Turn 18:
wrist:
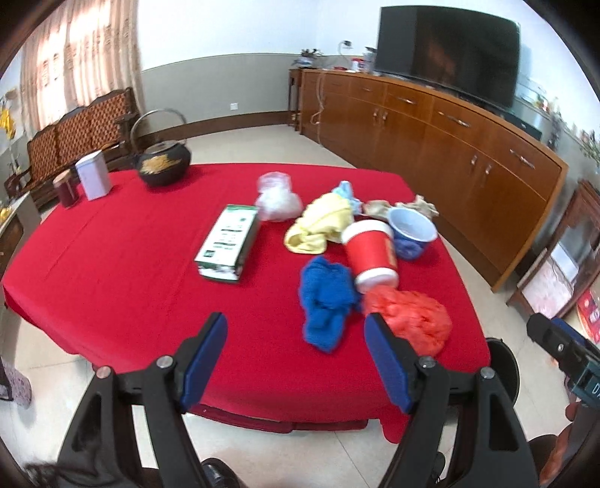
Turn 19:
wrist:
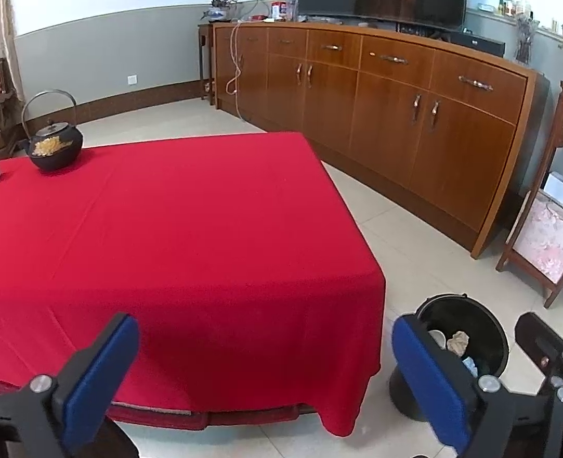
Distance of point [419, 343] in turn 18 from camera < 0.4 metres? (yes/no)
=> yes
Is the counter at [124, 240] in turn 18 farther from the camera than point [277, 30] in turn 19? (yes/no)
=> no
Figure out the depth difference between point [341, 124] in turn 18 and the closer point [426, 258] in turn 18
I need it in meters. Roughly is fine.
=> 1.28 metres
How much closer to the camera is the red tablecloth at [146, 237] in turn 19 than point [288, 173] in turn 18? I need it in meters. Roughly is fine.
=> 0.09 metres
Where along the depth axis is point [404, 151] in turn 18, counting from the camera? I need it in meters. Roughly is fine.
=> 1.17 metres
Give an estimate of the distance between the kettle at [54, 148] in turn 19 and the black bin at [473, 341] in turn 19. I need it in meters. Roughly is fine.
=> 1.08 metres
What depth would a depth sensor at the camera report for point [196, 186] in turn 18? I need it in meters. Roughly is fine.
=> 0.48 metres
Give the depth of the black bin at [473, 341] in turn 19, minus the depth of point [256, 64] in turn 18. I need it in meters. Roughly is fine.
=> -1.27 metres
